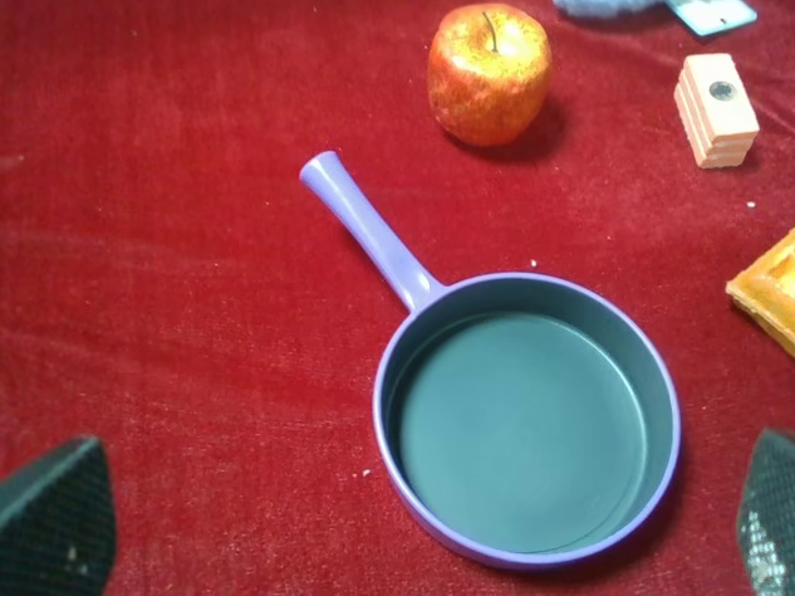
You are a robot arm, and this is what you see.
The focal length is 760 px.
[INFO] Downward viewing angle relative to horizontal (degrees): 61°
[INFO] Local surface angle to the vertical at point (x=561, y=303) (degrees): 6°
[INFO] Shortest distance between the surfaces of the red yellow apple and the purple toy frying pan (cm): 8 cm
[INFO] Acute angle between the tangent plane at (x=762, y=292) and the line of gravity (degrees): 37°
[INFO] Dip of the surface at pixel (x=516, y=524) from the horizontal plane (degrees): 4°
